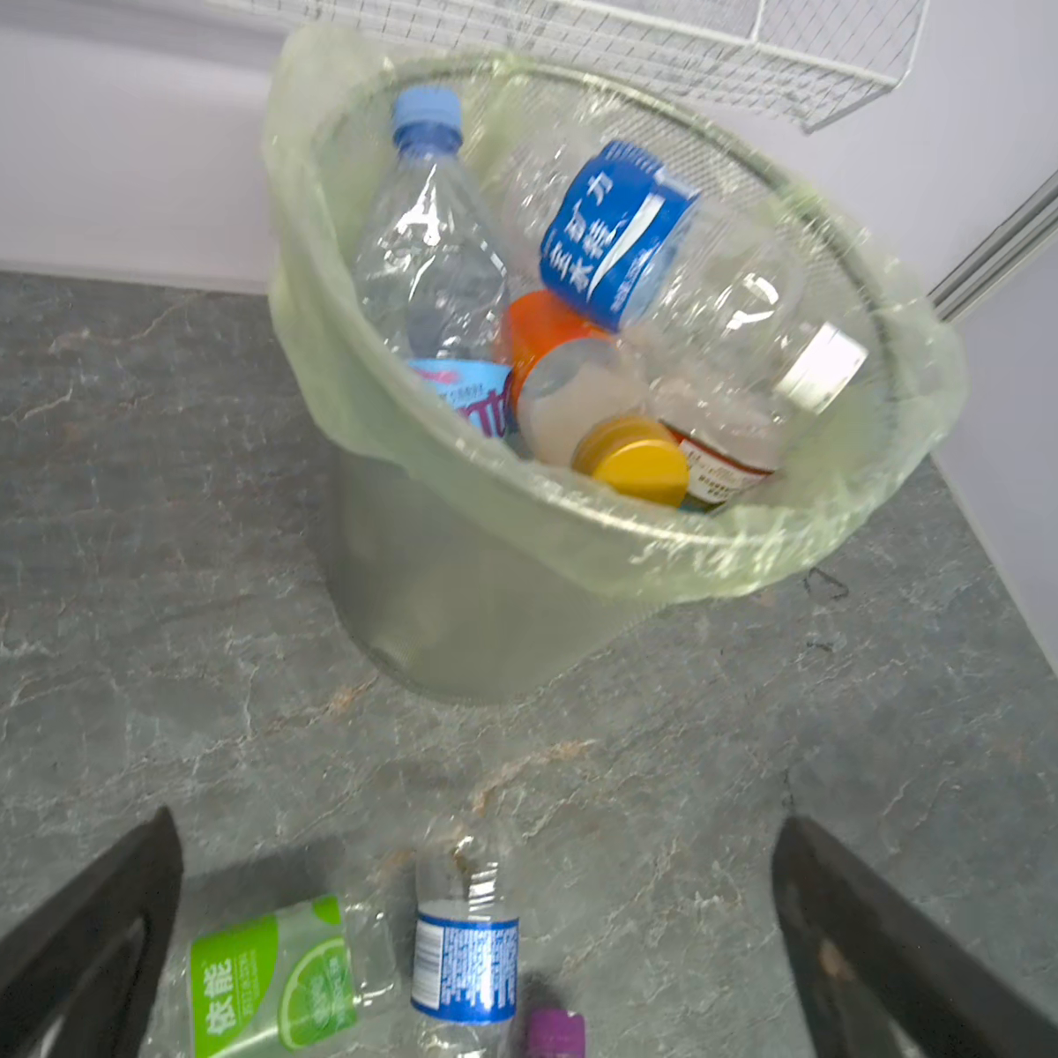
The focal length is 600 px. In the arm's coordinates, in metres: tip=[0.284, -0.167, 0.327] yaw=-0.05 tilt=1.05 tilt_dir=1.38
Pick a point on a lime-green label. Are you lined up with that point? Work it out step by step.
Lime-green label: pixel (259, 1016)
Where the gripper would land if it went straight down: (329, 908)
Gap right in the image ~ -0.028 m
Gap up in the image ~ -0.040 m
Image right, in the arm's axes = (cos(yaw), sin(yaw)) = (cos(-0.05), sin(-0.05)) = (0.999, -0.050)
Image up, in the arm's axes = (-sin(yaw), cos(yaw)) = (0.050, 0.999)
Move = gap right * image right + gap up * image up = -0.028 * (0.999, -0.050) + (-0.040) * (0.050, 0.999) = (-0.030, -0.039) m
New position = tip + move = (0.284, -0.167) + (-0.030, -0.039) = (0.254, -0.206) m
Length of the move = sqrt((-0.030)**2 + (-0.039)**2) = 0.049 m
Lined up (within 0.02 m)? 0.049 >= 0.02, so no
